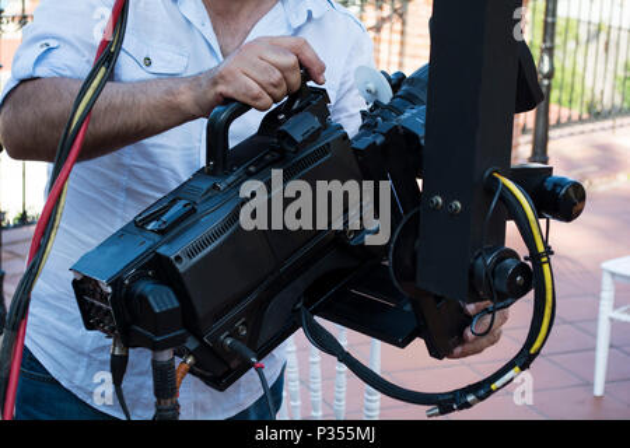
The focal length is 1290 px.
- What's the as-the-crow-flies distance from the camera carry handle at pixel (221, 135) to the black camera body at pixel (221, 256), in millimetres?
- Estimated: 140 millimetres.
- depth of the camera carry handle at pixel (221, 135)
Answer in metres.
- 1.396 metres or so.
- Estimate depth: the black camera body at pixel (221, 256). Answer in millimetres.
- Around 1347 millimetres.
